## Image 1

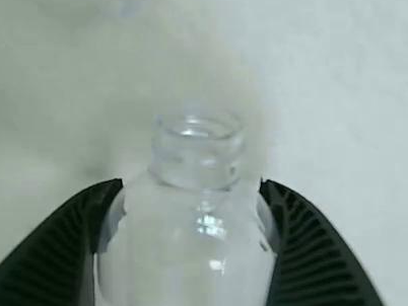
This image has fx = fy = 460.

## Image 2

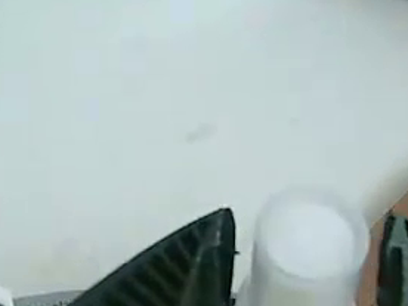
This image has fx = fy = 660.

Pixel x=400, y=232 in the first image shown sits 5.4 in from the camera.
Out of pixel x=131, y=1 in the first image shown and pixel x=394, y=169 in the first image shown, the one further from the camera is pixel x=394, y=169 in the first image shown.
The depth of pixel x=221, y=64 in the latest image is 18.8 in.
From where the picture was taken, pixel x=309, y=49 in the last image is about 19.1 in away.
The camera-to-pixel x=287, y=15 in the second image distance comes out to 20.4 in.
